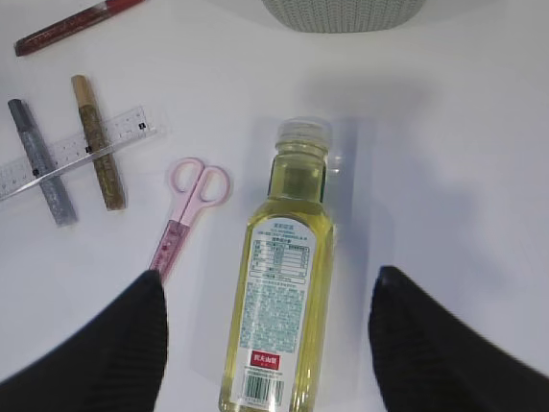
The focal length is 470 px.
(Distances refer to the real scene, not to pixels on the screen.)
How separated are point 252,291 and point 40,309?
19.9 cm

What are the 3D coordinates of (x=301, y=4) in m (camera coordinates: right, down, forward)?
(0.020, -0.149, 0.342)

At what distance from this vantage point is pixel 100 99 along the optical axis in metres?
0.422

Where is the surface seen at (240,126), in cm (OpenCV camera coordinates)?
(-2.9, -6.8, 39.6)

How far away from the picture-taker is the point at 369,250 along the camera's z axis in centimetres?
36.1

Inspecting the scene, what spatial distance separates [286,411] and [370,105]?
23.6 centimetres

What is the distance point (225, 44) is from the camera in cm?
41.3

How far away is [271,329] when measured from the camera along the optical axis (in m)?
0.300

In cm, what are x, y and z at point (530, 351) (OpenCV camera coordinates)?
(17.5, 10.0, 33.2)

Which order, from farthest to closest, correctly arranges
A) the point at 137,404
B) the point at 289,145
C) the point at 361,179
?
the point at 361,179 > the point at 289,145 > the point at 137,404

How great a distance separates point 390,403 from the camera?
0.356 ft

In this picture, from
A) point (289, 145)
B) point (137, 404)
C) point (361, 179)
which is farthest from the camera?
point (361, 179)

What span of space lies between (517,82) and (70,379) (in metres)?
0.387

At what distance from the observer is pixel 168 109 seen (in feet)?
1.343

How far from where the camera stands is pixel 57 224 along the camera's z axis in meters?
0.396

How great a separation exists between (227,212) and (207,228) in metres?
0.021

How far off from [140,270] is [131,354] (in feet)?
1.002

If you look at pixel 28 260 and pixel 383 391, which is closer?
pixel 383 391

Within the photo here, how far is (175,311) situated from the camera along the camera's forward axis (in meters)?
0.375

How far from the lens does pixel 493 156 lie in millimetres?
359

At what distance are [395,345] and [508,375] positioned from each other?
30 mm

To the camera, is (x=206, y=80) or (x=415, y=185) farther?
(x=206, y=80)

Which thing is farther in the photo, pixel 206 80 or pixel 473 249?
pixel 206 80
